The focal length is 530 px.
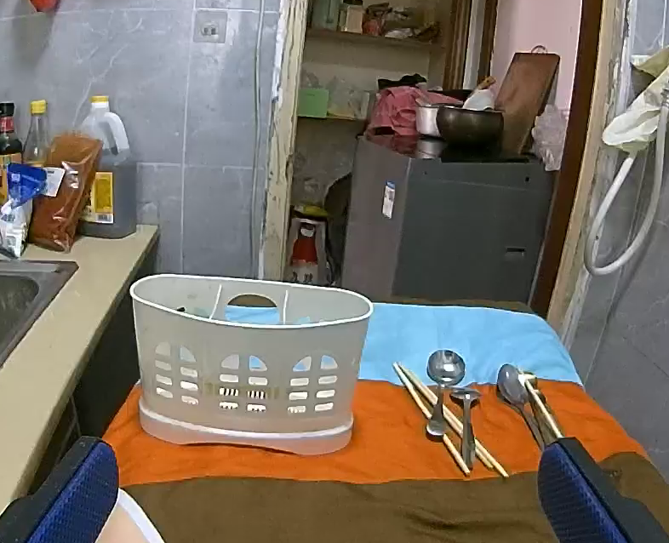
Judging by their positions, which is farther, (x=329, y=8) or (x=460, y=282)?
(x=329, y=8)

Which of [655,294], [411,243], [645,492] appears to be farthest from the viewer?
[411,243]

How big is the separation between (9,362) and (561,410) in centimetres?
60.1

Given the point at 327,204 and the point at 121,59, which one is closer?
the point at 121,59

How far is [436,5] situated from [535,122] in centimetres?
107.4

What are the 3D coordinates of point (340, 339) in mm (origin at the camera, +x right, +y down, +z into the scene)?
(5, 50, 388)

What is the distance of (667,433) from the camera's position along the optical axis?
92.6cm

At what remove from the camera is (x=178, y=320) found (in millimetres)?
365

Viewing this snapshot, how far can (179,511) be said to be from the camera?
0.336 meters

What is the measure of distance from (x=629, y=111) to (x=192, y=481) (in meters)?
1.059

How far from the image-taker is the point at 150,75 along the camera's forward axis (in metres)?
0.874

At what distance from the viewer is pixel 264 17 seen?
87.4cm

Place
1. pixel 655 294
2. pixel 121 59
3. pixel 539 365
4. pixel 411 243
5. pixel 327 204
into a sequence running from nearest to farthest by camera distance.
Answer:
pixel 539 365 → pixel 121 59 → pixel 655 294 → pixel 411 243 → pixel 327 204

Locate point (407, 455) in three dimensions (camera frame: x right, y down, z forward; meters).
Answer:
(0.064, 0.159, 0.432)

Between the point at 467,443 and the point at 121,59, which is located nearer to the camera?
the point at 467,443

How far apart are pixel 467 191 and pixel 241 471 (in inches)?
47.21

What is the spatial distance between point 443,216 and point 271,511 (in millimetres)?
1195

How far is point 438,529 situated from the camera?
34.4 centimetres

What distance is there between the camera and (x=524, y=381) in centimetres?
55.1

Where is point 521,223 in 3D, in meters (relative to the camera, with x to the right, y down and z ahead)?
(0.565, -0.149, 1.512)

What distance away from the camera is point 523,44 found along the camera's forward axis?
1.705m

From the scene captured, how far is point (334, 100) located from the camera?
7.149 feet

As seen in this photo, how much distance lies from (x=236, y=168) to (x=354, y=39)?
147.5 centimetres
